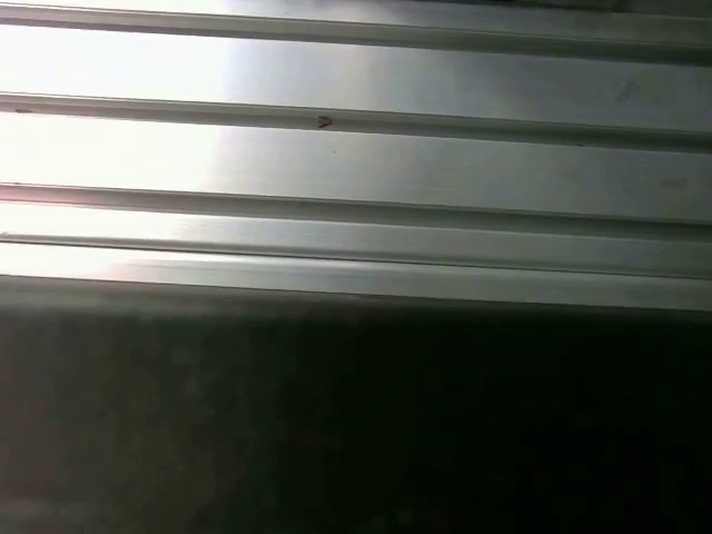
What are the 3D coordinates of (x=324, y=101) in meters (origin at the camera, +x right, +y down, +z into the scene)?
(-0.013, -0.074, 0.191)

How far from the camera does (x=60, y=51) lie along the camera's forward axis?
19.1 centimetres

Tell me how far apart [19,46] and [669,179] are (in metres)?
0.290

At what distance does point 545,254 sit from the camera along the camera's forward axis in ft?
0.609

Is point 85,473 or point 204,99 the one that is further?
point 204,99

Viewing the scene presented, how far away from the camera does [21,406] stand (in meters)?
0.164

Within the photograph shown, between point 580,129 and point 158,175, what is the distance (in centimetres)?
18.4

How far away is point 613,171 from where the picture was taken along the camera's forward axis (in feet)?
0.624

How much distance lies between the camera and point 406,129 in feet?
0.636

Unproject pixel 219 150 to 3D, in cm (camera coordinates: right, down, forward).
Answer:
(-5.7, -5.2, 18.9)

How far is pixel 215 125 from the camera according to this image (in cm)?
19.0

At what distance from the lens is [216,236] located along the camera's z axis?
0.606 feet

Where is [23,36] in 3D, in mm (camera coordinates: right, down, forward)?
(-145, -104, 193)

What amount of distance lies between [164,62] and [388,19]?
101 mm

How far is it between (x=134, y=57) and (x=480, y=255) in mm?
173

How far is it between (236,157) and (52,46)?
96mm

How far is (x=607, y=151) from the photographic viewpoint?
19.1 cm

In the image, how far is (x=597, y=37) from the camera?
0.635 feet

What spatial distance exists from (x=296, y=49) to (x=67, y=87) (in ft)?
0.331
